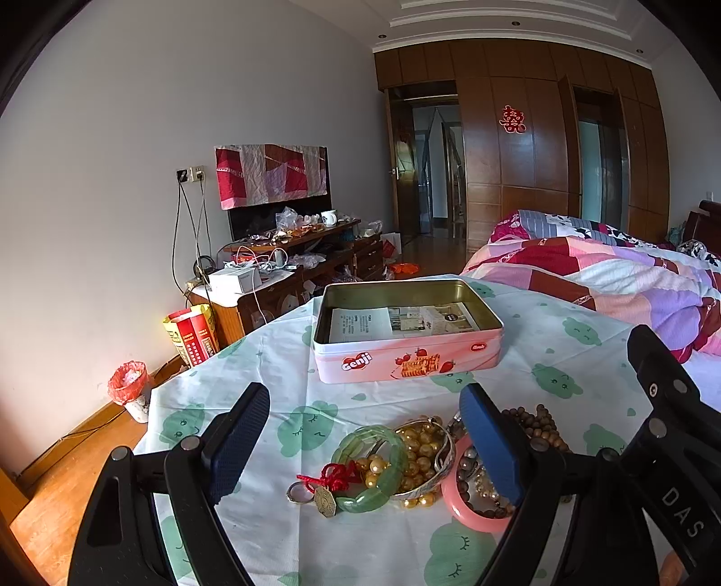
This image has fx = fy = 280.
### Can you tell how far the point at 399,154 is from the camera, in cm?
301.0 centimetres

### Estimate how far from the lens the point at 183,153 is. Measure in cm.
107.2 centimetres

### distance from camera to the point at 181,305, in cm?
126.4 centimetres

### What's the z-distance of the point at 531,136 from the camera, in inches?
81.9 inches

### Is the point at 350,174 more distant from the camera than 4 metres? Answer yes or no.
no

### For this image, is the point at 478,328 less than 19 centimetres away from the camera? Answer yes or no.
no

